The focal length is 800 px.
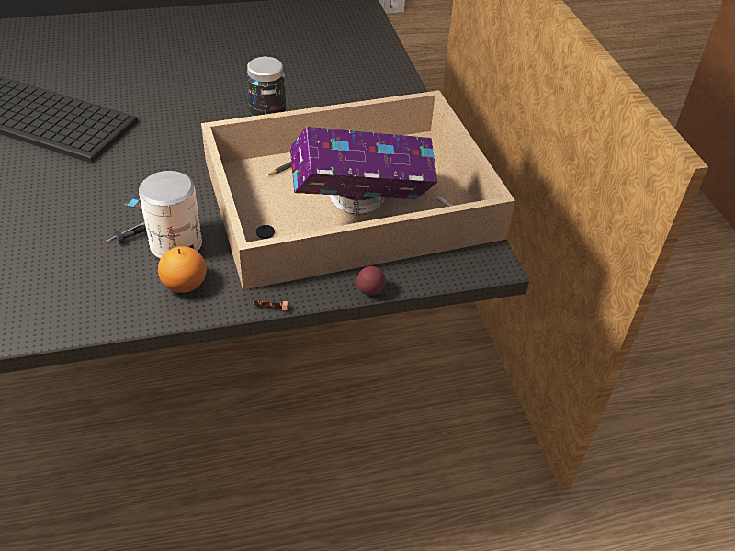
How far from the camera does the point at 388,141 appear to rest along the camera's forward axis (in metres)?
1.123

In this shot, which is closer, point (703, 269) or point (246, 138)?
point (246, 138)

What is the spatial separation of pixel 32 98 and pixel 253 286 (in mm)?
595

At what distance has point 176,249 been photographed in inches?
42.17

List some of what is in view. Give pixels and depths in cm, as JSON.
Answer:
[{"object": "bolt", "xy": [272, 305], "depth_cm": 107.3}, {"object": "box", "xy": [362, 163], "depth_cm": 109.5}, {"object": "can", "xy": [170, 212], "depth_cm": 106.9}]

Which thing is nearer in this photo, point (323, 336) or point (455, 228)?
point (455, 228)

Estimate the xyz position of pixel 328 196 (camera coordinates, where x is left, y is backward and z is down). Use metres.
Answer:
(0.061, -1.248, -0.123)

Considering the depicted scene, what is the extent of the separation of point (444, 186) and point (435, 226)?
0.540ft

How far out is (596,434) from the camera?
172.2 cm

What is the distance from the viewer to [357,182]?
3.625 feet

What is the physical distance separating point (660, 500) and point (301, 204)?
0.972 metres

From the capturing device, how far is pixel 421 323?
1.927m

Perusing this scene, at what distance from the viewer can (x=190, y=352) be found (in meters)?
1.834

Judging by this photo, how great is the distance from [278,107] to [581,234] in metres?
0.557

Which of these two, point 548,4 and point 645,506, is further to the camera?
point 645,506

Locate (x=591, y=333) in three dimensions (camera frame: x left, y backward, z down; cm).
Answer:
(-39.1, -139.6, 10.2)

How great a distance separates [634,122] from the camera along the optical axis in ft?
3.839

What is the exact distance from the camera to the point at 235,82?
147.6cm
